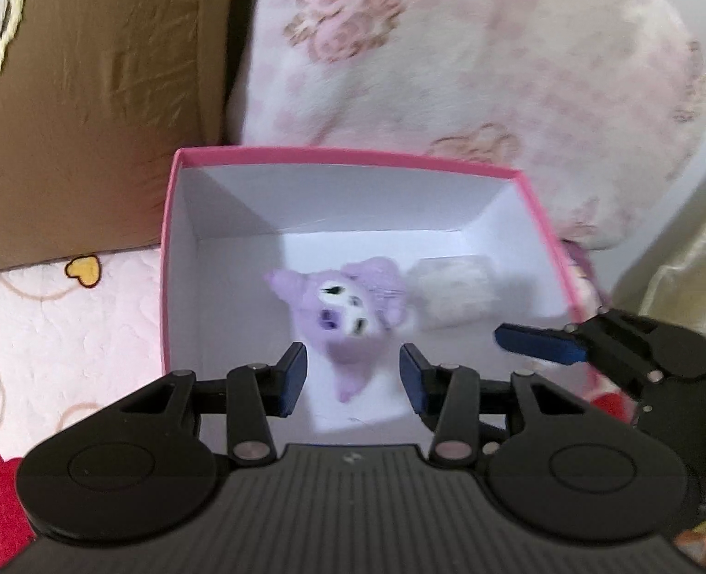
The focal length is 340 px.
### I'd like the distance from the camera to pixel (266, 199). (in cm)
About 24.7 centimetres from the camera.

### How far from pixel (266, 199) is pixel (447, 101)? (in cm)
About 15.3 centimetres apart.

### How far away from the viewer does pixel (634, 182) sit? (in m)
I'd estimate 0.318 metres.

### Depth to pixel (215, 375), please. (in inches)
9.3 inches from the camera.

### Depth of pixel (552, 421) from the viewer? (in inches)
Somewhere near 2.5 inches.

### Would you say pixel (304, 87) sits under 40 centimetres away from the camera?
Yes

